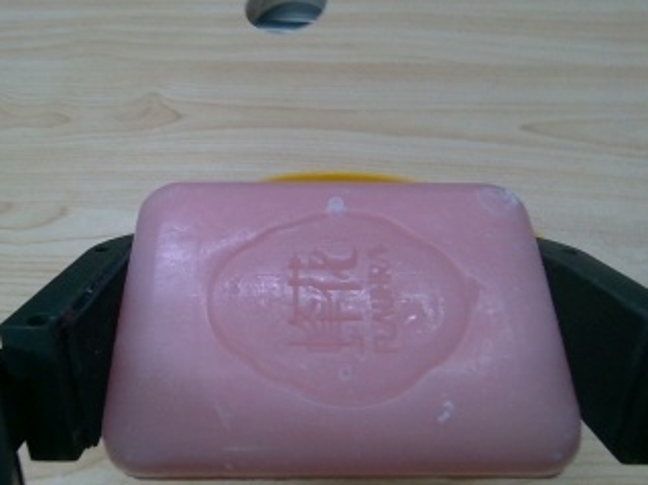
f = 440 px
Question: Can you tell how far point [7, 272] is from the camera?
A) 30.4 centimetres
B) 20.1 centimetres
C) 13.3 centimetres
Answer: B

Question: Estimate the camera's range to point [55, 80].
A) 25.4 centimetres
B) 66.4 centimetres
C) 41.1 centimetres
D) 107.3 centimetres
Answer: A

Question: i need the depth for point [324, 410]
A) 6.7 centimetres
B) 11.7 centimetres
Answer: A

